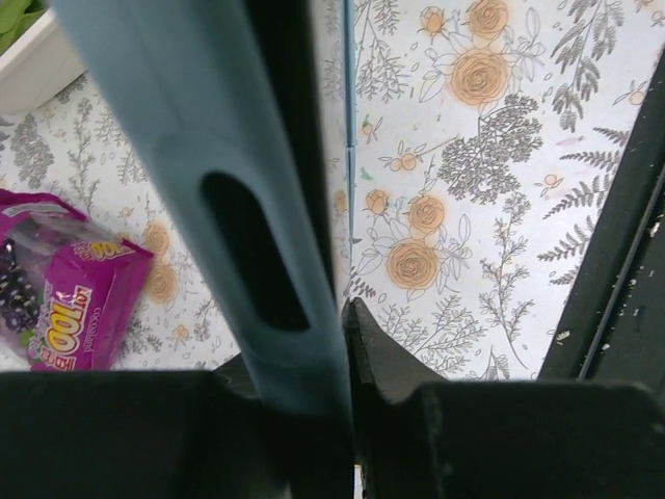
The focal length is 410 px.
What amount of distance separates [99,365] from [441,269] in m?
0.306

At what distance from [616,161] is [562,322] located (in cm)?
11.8

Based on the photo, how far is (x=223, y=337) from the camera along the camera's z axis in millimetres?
370

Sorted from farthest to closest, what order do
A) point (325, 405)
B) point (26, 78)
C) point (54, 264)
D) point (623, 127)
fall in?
point (26, 78) → point (54, 264) → point (623, 127) → point (325, 405)

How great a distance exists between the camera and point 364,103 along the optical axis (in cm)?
31.8

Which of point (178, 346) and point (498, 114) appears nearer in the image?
point (498, 114)

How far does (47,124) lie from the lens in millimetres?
405

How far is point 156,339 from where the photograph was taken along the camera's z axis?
391 mm

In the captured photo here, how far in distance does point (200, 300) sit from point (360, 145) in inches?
7.92

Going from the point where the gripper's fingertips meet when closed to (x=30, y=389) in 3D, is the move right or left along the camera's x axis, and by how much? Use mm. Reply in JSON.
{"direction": "left", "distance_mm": 23}

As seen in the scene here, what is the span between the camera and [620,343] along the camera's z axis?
0.929 feet

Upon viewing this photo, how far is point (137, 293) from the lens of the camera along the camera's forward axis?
0.371 meters

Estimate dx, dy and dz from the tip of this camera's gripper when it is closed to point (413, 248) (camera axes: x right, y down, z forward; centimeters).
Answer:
(6.4, -2.3, 16.8)

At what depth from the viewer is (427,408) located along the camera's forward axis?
0.123 feet

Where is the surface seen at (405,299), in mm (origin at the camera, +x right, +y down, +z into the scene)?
(57, 37, 322)

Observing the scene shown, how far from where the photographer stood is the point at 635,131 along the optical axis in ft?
0.895

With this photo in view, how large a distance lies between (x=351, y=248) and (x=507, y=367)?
0.492 feet

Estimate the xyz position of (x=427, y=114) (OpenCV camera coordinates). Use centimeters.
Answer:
(7.1, -10.5, 30.6)

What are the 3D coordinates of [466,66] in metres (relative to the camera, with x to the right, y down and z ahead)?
(0.097, -0.138, 0.295)

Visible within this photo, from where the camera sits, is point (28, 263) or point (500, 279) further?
point (28, 263)

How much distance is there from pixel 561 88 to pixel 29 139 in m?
0.492

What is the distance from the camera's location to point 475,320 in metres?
0.309

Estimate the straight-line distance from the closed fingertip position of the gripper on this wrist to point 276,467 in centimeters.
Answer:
8.4

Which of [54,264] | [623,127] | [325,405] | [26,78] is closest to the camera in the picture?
[325,405]

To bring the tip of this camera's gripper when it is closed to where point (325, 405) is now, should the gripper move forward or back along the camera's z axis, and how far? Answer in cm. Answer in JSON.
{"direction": "back", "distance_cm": 7.6}

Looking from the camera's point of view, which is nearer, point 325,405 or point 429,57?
point 325,405

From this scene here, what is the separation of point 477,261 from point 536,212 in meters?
0.054
